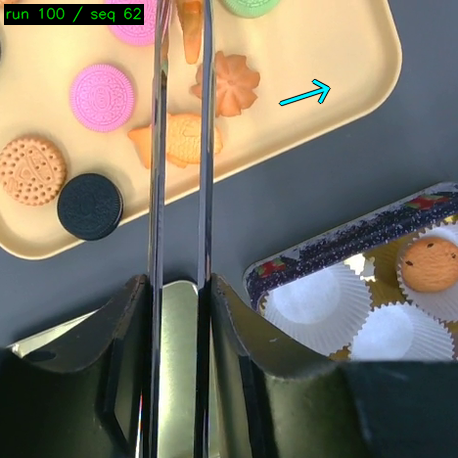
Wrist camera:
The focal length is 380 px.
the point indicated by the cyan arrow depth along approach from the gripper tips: 0.163 m
